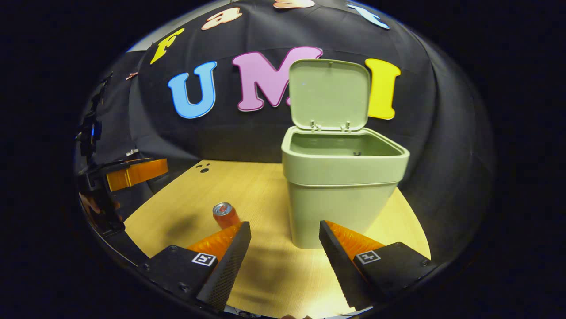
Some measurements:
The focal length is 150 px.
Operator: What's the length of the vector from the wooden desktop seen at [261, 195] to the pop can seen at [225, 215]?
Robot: Around 0.238 m
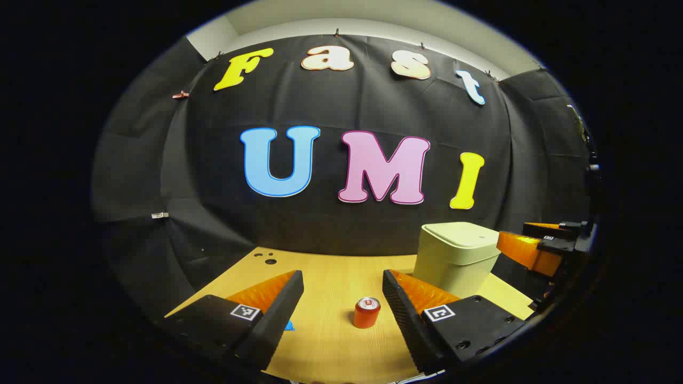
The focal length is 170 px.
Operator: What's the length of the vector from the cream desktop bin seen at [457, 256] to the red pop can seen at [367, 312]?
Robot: Around 0.248 m
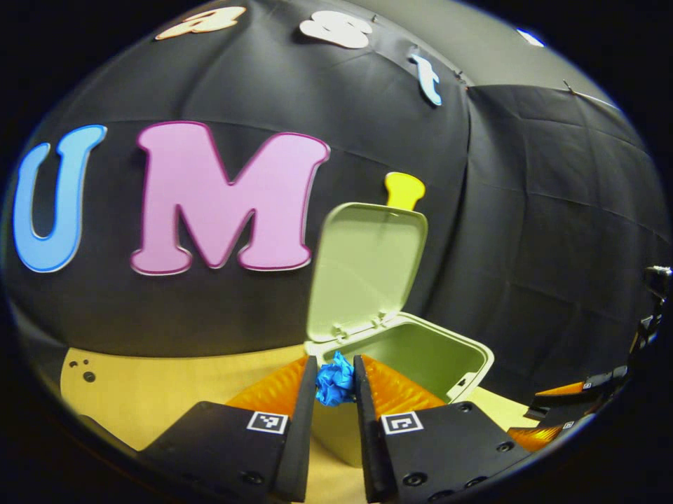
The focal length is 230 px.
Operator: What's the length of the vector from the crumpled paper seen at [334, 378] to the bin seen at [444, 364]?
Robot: Around 0.260 m
